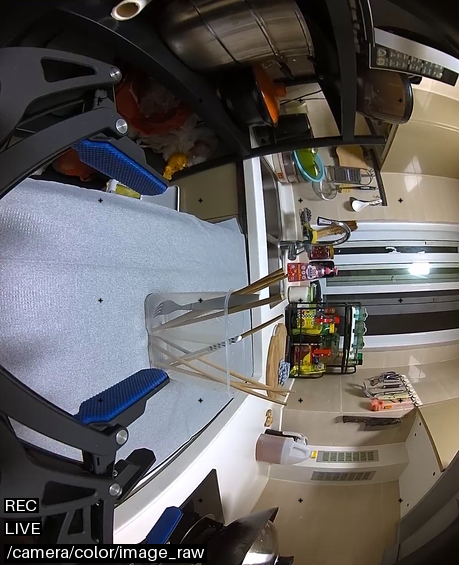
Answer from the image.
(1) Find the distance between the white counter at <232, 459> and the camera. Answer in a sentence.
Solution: It's about 494 millimeters away.
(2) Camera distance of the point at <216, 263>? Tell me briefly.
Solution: Roughly 557 millimeters.
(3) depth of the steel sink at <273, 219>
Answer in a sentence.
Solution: The depth is 1123 millimeters.
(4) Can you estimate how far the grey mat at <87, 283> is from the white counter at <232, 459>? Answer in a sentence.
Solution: The distance is about 618 millimeters.
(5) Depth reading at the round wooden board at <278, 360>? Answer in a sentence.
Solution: I'd estimate 886 millimeters.
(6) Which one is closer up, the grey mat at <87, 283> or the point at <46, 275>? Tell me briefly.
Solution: The point at <46, 275>, it seems.
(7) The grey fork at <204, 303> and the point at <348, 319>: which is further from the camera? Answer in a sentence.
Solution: The point at <348, 319>, it's more distant.
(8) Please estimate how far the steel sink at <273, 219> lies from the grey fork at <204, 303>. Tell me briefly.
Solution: Estimated: 947 millimeters.
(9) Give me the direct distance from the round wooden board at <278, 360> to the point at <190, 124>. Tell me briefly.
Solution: Estimated: 1033 millimeters.
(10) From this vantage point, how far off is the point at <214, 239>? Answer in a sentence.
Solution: It's 556 millimeters away.
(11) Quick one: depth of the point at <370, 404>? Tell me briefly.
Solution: Somewhere near 706 millimeters.
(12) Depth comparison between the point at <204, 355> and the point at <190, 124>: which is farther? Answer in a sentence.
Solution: The point at <190, 124> is the more distant one.
